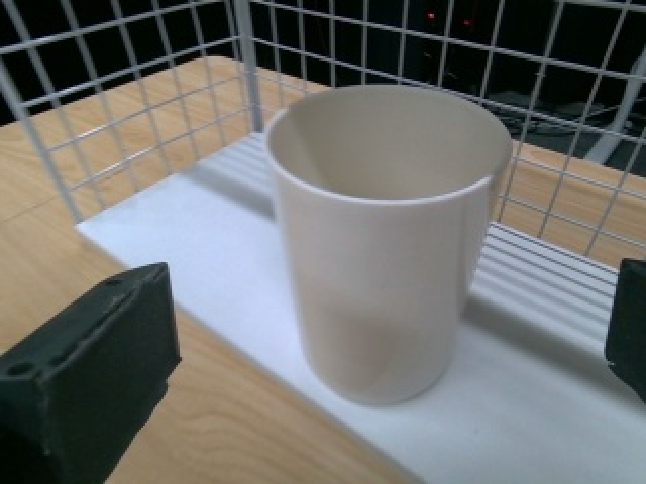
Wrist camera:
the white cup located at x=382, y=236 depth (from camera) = 4.3 inches
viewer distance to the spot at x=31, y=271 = 10.6 inches
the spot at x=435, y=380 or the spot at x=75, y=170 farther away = the spot at x=75, y=170
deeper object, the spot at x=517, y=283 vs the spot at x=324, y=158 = the spot at x=517, y=283
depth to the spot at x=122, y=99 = 17.9 inches
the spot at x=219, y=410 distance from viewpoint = 7.6 inches
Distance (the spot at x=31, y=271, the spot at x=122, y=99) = 9.8 inches
